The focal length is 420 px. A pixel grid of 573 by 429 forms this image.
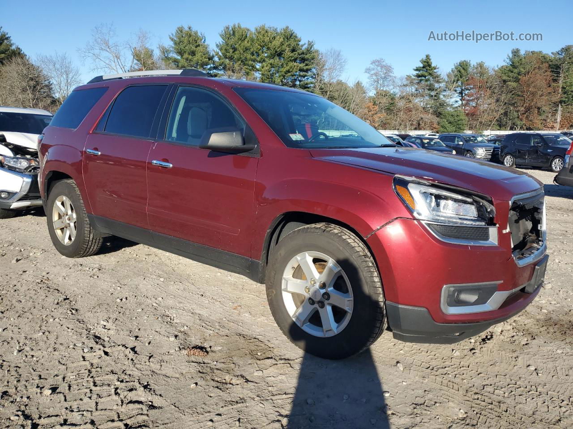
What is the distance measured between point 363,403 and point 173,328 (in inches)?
61.3

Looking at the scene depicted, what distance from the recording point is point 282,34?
49.5 metres

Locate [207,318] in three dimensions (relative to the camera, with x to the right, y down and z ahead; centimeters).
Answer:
(-64, 84, 340)

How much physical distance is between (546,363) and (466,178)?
1.42 m

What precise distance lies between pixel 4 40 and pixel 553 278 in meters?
60.1

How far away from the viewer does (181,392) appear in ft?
7.95

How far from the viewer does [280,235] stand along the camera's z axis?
10.0ft

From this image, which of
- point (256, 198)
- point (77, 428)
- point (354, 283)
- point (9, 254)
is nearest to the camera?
point (77, 428)

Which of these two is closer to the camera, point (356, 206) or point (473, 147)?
point (356, 206)

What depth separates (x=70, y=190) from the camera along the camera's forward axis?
14.8ft

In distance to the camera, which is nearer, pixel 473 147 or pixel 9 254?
pixel 9 254

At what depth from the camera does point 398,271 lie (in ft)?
7.76

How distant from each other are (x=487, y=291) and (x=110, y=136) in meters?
3.52

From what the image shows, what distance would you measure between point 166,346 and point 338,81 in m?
49.9

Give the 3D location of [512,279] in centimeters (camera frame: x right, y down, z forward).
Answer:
(132, 38, 247)

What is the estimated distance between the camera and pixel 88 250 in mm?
4672

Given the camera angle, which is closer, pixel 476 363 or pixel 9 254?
pixel 476 363

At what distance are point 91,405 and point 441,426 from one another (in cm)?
185

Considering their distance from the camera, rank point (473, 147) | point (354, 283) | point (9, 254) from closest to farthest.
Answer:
point (354, 283) → point (9, 254) → point (473, 147)

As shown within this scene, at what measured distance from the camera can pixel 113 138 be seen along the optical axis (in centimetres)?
404

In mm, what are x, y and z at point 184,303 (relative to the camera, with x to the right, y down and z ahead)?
(-891, 774, 3682)

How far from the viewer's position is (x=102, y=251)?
201 inches

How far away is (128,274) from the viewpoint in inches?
171
